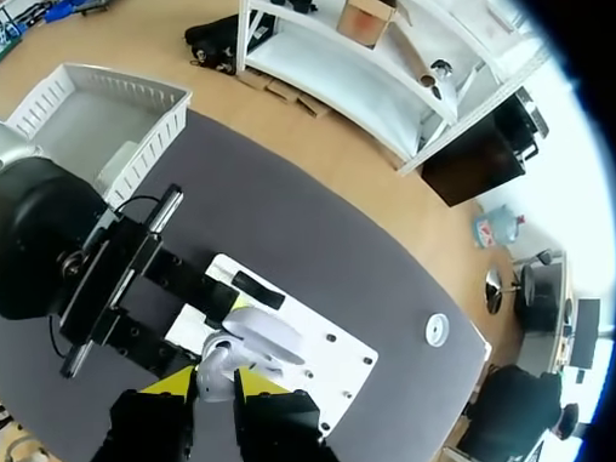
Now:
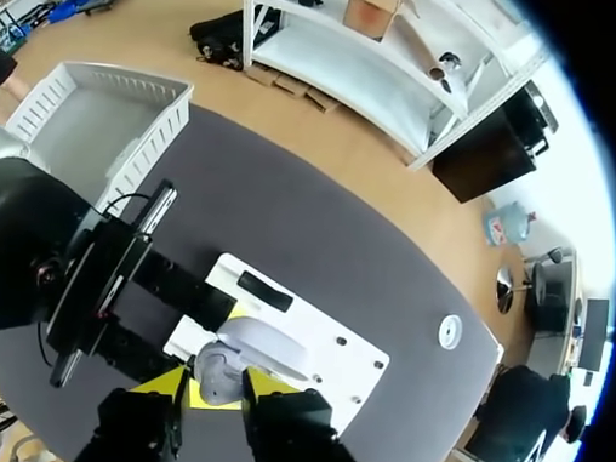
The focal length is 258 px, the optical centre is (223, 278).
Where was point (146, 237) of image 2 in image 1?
[155, 235]
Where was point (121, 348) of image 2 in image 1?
[133, 338]
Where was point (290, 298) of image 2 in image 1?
[282, 297]
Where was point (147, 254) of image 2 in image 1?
[158, 251]
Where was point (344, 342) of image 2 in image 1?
[334, 339]
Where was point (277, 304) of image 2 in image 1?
[269, 303]
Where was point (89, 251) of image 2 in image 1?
[104, 248]
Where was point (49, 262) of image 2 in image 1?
[74, 255]
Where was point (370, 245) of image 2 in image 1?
[358, 247]
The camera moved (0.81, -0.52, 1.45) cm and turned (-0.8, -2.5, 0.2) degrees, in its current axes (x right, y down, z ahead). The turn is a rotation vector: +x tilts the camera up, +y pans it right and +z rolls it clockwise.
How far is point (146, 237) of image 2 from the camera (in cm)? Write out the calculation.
Same point in image 1: (155, 235)
Lens distortion: small
With the camera's turn undone = (155, 235) rotated by (0.8, 2.5, -0.2) degrees = (167, 232)
Disparity in x = 167 − 146 = 21 px
Pixels from centre = 167 − 223 = -56 px
Depth = (focal length × move right − pixels from centre × move ahead) / disparity = (258 × 0.81 − (-56) × 1.45) / 21 = (208.98 − (-81.2)) / 21 = 290.18 / 21 = 13.8 cm
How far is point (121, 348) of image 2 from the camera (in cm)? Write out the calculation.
Same point in image 1: (133, 338)
Lens distortion: too large to triangulate
Estimated depth ≈ 12.0 cm
